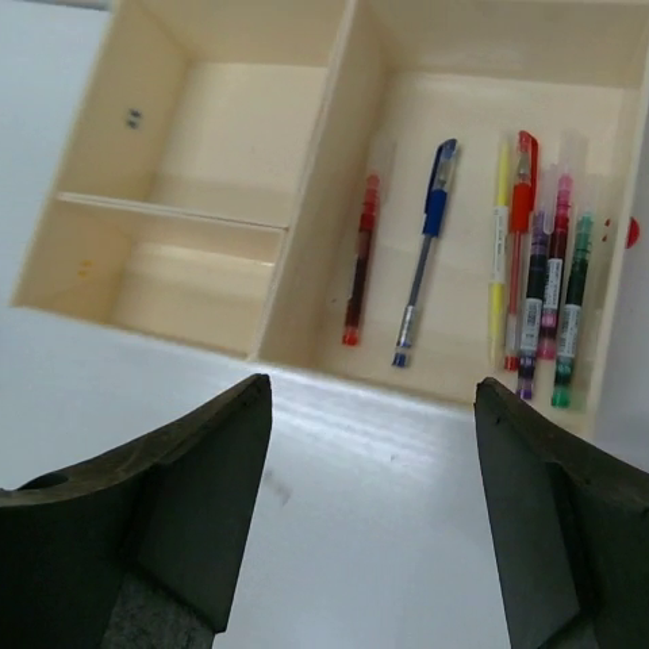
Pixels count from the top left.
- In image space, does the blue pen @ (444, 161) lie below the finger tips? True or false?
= false
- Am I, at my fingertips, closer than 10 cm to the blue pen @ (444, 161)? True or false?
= false
